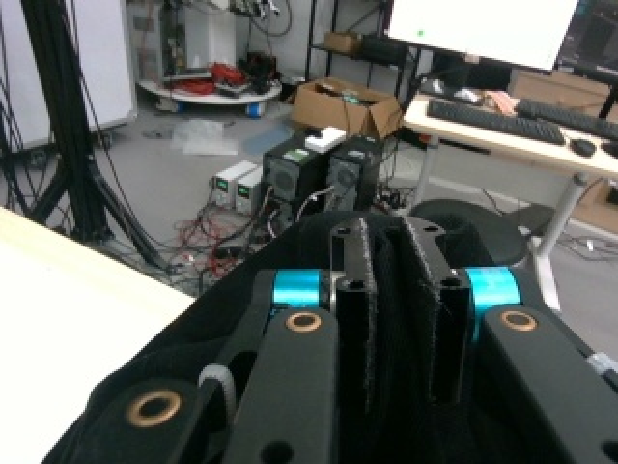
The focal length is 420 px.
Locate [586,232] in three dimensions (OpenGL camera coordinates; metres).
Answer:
(1.441, -0.005, -2.071)

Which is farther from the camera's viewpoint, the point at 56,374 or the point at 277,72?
the point at 277,72

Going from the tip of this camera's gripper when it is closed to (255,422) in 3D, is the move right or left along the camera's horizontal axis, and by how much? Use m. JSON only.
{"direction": "left", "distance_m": 0.024}

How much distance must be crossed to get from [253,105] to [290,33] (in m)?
0.725

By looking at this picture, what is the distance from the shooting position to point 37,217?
1433 mm

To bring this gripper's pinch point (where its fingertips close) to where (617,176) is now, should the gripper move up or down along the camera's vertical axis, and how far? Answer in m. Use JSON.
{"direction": "up", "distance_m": 0.165}

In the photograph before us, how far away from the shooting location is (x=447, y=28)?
1430 mm

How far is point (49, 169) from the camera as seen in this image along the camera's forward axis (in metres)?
1.992

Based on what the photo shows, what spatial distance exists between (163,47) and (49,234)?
98.38 inches

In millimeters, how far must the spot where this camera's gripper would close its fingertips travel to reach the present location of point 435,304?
36

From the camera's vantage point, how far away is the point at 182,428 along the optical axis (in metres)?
0.051

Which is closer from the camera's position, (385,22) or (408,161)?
(385,22)

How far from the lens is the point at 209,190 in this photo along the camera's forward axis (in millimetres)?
2040

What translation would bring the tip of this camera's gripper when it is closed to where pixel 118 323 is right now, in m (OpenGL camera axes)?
(-0.243, -0.103, -0.406)

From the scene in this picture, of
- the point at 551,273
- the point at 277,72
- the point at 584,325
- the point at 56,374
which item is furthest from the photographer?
the point at 277,72

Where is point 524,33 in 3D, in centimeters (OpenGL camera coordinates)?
(71.9, 66.2, -134.3)

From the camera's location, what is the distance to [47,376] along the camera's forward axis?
452mm

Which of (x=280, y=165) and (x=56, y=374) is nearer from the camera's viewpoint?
(x=56, y=374)

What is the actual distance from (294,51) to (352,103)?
3.227 ft

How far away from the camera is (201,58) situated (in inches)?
113.38

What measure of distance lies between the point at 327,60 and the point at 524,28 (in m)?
2.055

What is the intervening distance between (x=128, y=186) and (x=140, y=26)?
120.6cm

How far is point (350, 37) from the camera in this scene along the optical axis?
2869 mm

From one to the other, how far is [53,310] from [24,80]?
164.6cm

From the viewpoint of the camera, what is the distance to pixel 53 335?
1.626ft

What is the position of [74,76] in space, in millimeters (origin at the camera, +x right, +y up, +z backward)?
(-691, 460, -1287)

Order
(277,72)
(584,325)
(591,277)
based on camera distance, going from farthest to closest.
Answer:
(277,72), (591,277), (584,325)
